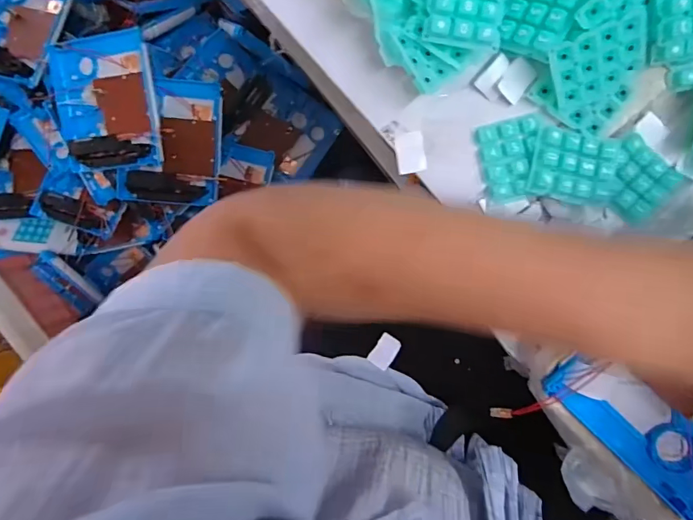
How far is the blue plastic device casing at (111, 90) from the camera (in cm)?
57.6
